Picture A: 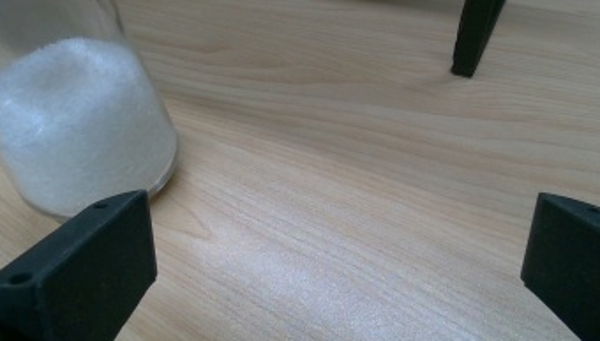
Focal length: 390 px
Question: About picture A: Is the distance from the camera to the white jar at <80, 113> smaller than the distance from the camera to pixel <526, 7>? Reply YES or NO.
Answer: YES.

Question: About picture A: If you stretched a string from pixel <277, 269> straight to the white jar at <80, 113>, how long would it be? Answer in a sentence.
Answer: The direct distance between pixel <277, 269> and the white jar at <80, 113> works out to 7.6 cm.

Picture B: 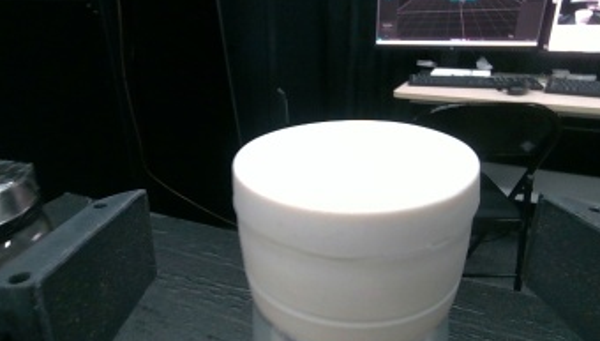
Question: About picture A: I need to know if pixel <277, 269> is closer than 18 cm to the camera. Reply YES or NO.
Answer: YES.

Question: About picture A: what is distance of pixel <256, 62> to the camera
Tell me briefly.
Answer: The camera sees pixel <256, 62> at a depth of 22.9 cm.

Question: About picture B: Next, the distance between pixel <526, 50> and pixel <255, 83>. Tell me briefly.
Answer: As the crow flies, pixel <526, 50> to pixel <255, 83> is 117.3 cm.

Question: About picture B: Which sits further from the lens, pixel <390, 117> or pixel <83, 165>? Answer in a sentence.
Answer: From the camera's viewpoint, the farther of pixel <83, 165> and pixel <390, 117> is pixel <390, 117>.

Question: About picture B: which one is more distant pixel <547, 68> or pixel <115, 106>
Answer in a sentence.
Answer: Seen from the camera, of pixel <547, 68> and pixel <115, 106> the further one is pixel <547, 68>.

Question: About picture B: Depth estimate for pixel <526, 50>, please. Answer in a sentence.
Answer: The distance between the camera and pixel <526, 50> comes out to 163.2 cm.

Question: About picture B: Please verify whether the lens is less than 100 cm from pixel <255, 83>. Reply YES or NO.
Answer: NO.

